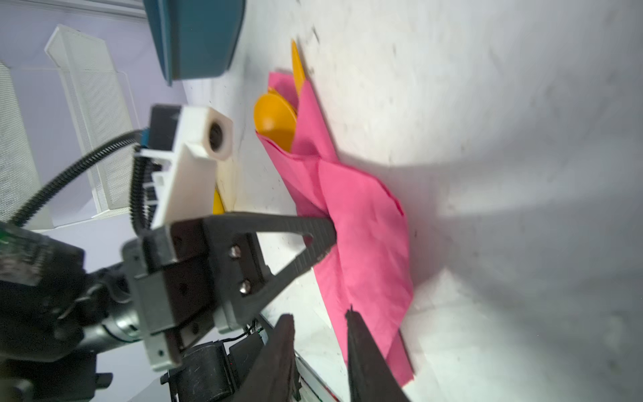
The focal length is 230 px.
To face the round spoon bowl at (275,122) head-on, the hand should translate 2.8 cm to the left and 5.8 cm up.
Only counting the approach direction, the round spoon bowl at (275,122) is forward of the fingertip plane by 10.2 cm.
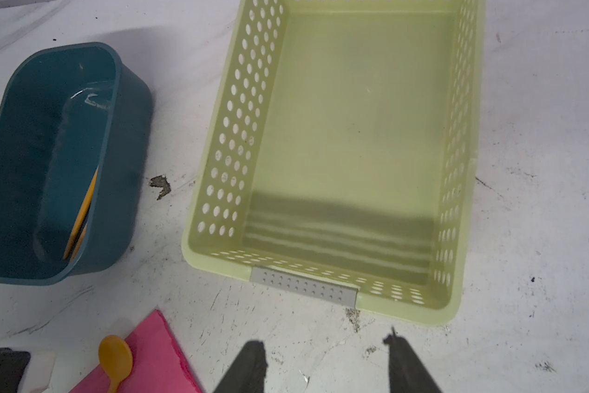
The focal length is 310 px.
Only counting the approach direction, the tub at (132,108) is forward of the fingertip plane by 28.8 cm.
